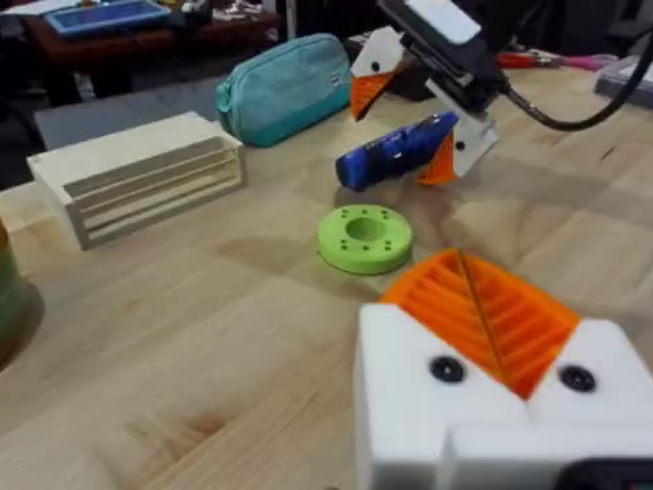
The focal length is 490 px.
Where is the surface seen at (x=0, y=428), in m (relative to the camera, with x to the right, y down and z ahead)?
(-0.208, 0.117, 0.320)

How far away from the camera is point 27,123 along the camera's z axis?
260.8cm

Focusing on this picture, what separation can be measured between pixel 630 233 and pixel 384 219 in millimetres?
251

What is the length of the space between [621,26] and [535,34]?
0.248 metres

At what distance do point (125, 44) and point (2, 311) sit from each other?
1217 millimetres

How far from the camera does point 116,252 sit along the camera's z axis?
0.464 metres

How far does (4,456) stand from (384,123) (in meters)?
0.566

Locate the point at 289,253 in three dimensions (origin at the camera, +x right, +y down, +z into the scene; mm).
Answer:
(-35, 8, 463)

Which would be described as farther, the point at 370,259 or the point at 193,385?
the point at 370,259

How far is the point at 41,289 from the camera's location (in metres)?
0.423

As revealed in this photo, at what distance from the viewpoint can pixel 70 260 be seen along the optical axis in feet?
1.492

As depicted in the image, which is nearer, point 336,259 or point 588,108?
point 336,259

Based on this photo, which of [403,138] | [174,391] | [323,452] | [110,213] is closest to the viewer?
[323,452]

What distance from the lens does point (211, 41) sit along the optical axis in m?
1.507

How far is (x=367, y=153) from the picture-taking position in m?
0.547

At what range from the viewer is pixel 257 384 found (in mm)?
347

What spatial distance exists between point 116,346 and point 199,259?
112 mm

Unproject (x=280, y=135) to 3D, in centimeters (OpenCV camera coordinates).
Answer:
(-5.8, -14.1, 64.1)

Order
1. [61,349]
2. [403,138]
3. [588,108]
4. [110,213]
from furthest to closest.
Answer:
[588,108] > [403,138] > [110,213] > [61,349]

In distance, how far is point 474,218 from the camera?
0.511 metres

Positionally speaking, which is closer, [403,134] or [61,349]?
[61,349]

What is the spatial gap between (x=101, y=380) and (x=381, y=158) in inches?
13.95

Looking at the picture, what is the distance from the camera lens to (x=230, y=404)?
0.333 metres
